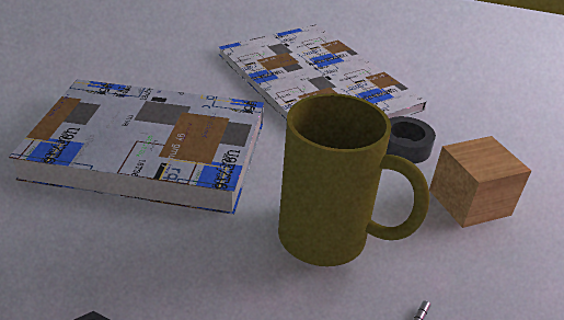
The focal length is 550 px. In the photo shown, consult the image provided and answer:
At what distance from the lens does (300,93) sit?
0.58 metres

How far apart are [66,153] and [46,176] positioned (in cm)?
2.7

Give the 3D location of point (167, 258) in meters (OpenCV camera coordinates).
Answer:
(-0.087, 0.074, 0.410)

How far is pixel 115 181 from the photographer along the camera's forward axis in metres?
0.45

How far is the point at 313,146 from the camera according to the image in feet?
1.15

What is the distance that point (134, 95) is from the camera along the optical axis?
53.7cm

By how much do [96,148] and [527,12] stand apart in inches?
25.26

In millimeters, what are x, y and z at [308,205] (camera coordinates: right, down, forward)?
(18, 31, 382)

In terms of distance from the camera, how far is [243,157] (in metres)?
0.47

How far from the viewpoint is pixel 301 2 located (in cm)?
80.3

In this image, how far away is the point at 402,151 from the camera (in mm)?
511

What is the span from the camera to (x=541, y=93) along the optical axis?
2.074 feet

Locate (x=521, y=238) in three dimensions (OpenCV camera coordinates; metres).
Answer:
(0.189, 0.062, 0.452)

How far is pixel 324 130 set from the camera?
0.42 m
